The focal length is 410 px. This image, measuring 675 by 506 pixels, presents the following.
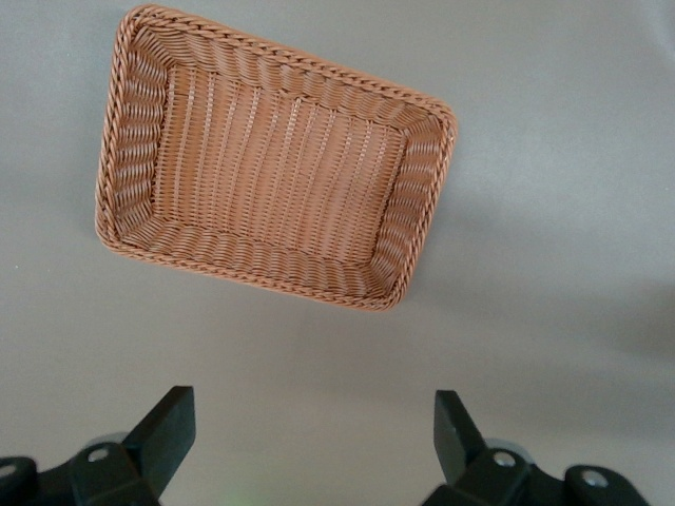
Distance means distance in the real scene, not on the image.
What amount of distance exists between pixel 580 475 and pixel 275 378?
0.505m

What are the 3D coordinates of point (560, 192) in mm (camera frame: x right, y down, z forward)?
(290, -86, 537)

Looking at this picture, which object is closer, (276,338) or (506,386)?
(276,338)

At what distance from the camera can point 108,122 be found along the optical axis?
0.388 metres

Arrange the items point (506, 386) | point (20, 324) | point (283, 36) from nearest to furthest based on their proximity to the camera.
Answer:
point (283, 36) < point (20, 324) < point (506, 386)

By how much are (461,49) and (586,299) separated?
0.394 metres

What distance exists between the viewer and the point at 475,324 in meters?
0.580

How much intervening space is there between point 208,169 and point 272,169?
0.073 meters

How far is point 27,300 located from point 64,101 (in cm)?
24.2

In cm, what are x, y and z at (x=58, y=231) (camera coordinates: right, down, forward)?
(-33.0, -3.1, 47.3)

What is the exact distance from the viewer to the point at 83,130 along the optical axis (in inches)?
17.53

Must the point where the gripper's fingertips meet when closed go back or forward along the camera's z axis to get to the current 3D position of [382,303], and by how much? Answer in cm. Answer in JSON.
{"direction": "forward", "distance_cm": 31.7}

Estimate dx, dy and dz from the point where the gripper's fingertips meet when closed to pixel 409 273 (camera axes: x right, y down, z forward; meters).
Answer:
(0.090, -0.044, 0.308)

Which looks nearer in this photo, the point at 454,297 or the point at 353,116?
the point at 353,116

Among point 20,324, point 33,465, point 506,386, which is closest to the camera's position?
point 33,465

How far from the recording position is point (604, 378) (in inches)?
25.21

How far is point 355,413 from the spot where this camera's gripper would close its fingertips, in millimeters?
468

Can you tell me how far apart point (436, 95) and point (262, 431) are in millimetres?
509

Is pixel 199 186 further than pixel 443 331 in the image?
No

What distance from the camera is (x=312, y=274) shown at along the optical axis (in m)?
0.490

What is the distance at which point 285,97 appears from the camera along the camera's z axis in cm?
45.3

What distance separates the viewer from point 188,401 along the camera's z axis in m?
0.145

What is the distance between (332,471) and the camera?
626 millimetres

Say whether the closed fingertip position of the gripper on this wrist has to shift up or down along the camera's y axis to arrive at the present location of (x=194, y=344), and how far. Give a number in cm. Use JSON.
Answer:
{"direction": "down", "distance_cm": 5.2}

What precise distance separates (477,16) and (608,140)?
0.772 feet

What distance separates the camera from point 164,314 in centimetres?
51.9

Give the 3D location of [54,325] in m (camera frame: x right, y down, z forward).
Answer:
(-0.357, 0.084, 0.505)
